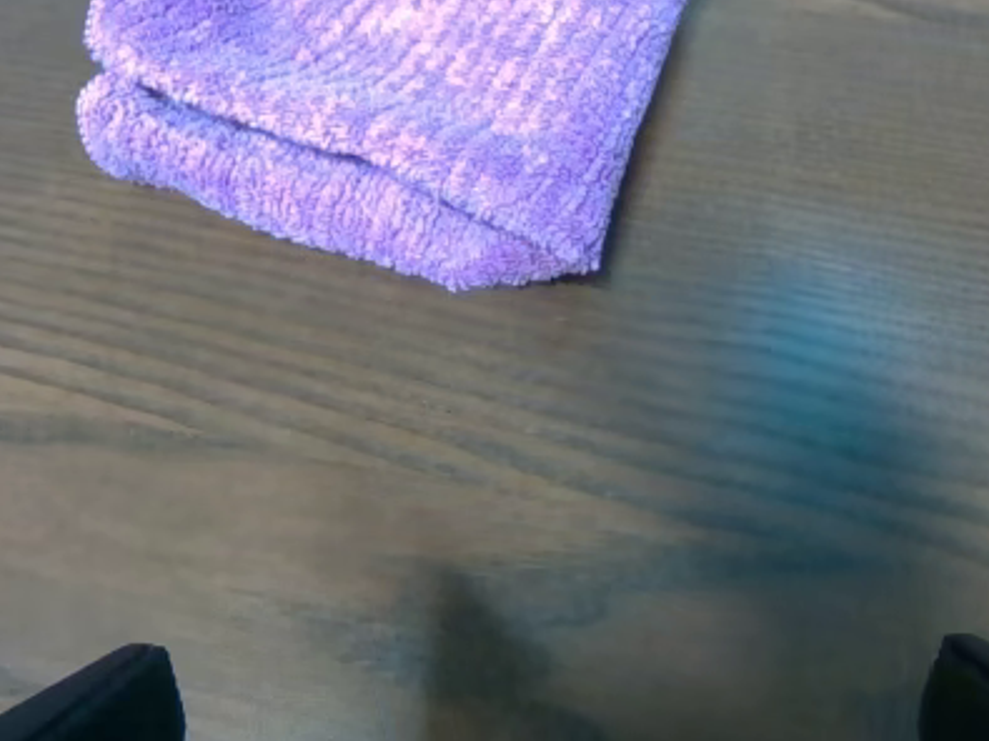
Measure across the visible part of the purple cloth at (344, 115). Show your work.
Real size ≈ 15.2 cm
Edge pixels: (78, 115), (642, 115)
Apparent size = 642 - 78 = 564 px
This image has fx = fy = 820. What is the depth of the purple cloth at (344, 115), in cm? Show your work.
Depth = focal length * real size / apparent size = 820 * 15.2 / 564 = 22.1 cm
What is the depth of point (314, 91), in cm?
21.0
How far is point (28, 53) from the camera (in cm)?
26.7
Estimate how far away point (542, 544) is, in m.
0.183
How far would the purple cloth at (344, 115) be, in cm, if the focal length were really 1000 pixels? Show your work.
Depth = focal length * real size / apparent size = 1000 * 15.2 / 564 = 27.0 cm
